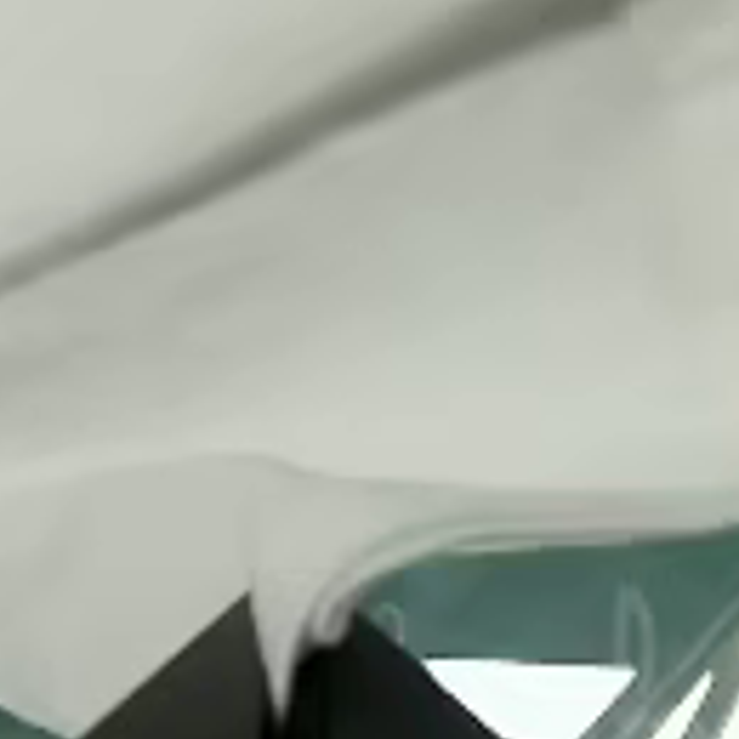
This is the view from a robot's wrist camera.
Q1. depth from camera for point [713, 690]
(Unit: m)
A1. Point [713, 690] sits about 0.257m away.

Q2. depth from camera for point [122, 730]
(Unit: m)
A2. Point [122, 730] sits about 0.139m away.

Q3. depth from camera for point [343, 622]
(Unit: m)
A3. Point [343, 622] sits about 0.177m away.

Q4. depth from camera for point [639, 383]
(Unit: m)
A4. Point [639, 383] sits about 0.240m away.

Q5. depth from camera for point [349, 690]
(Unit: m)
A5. Point [349, 690] sits about 0.153m away.

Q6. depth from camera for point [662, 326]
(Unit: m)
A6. Point [662, 326] sits about 0.233m away.

